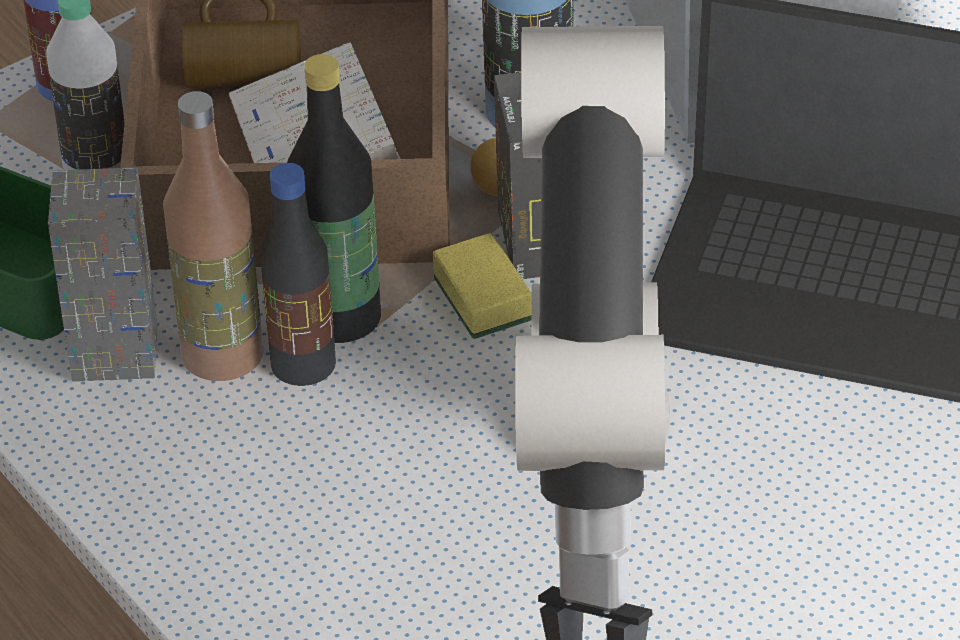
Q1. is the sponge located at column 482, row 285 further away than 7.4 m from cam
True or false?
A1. false

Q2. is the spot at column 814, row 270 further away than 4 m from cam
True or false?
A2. false

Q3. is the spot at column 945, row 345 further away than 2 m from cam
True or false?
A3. true

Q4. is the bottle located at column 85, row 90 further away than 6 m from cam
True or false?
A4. false

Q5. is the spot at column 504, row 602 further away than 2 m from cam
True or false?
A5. true

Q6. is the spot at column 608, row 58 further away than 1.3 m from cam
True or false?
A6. true

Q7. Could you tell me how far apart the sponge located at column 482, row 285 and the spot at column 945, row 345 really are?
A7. 0.43 m

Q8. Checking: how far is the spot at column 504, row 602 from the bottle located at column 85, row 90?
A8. 0.69 m

